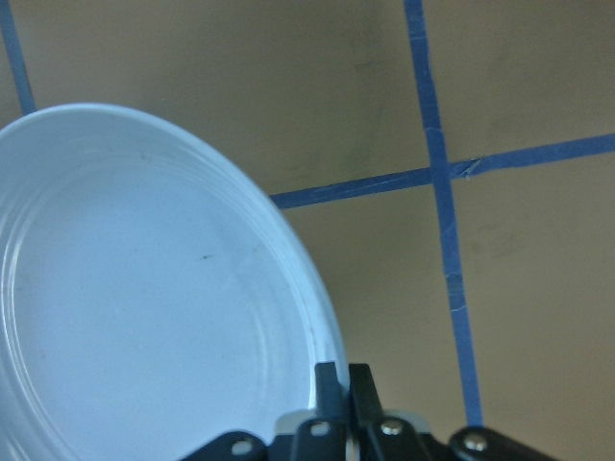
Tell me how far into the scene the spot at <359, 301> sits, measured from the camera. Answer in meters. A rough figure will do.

about 0.28 meters

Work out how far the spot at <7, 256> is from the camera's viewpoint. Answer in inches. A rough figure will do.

about 7 inches

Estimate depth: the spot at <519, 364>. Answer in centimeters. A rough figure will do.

about 28 centimeters

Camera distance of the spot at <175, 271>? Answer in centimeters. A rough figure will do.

about 17 centimeters

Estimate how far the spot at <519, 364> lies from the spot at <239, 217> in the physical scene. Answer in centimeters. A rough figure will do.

about 21 centimeters

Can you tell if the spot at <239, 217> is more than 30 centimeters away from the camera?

no

